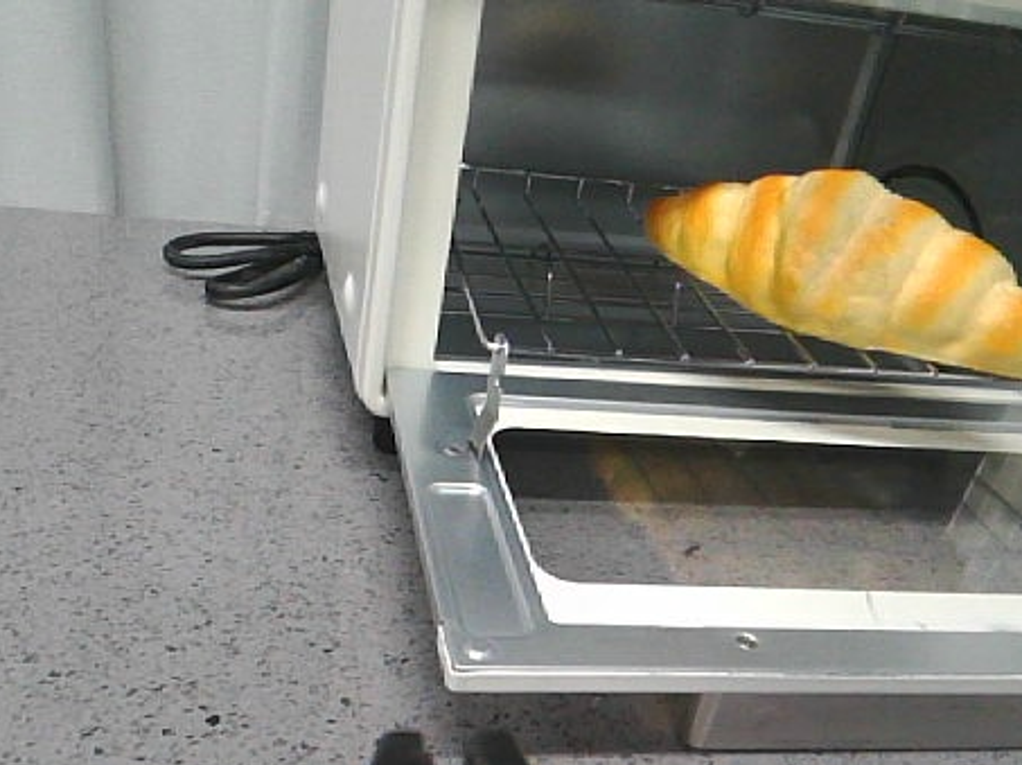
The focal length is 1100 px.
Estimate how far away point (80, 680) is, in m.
0.303
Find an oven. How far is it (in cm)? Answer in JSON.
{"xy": [680, 497], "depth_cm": 42.8}
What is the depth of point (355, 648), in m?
0.328
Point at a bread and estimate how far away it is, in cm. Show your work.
Pixel: (844, 260)
Edges: (844, 344), (886, 189)
Span in pixels = sqrt((886 - 844)^2 + (344 - 189)^2) = 161 px
True span ≈ 5.4 cm
Distance = focal length * true span / span in pixels = 1100 * 5.4 / 161 = 36.9 cm
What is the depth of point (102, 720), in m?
0.291
